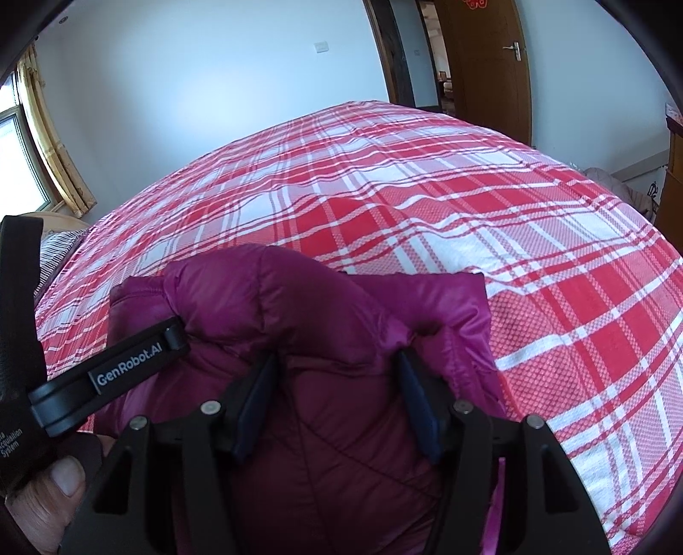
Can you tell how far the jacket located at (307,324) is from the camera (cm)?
~10.9 centimeters
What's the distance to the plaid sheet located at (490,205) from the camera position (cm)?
~19.4 centimeters
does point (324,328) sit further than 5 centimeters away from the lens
yes
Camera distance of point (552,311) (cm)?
~11.2 centimeters
